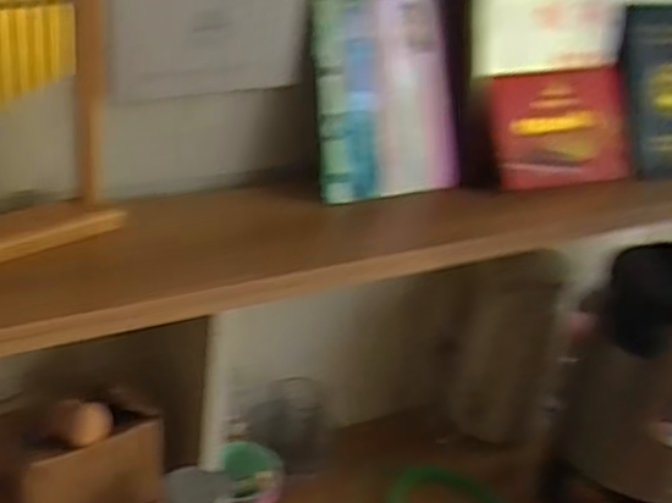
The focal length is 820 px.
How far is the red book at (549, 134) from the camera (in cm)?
97.9
